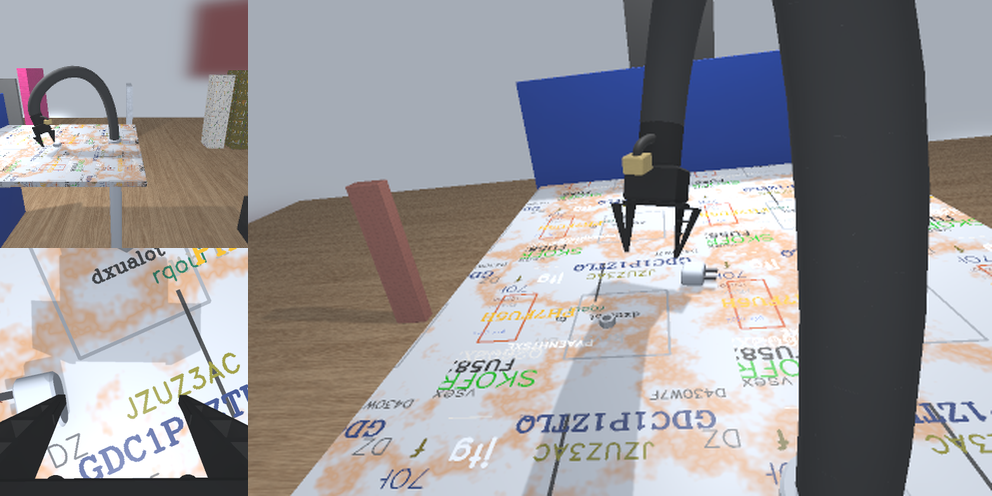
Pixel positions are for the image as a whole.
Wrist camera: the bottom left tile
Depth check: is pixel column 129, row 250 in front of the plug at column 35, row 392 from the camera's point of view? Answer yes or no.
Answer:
no
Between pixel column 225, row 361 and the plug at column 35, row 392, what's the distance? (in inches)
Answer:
6.3
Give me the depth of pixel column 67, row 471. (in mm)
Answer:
164
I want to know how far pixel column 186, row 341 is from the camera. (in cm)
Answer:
16.9
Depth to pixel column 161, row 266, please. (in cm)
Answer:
17.3
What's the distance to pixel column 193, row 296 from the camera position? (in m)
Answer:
0.171
